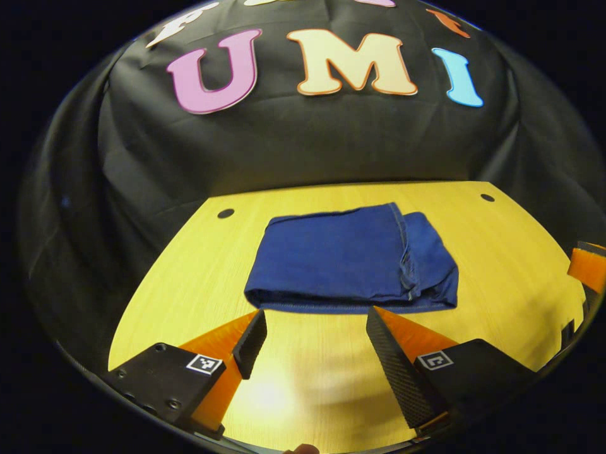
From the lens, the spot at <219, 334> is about 100 mm away.
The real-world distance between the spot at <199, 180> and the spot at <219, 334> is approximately 554 mm.
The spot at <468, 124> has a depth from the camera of 353 mm.
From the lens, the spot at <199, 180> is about 533 mm away.
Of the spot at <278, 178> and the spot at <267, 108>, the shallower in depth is the spot at <267, 108>.
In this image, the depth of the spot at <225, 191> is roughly 564 mm.
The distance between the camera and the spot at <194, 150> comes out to 465 mm.
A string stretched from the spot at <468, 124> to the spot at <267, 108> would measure 551 mm.
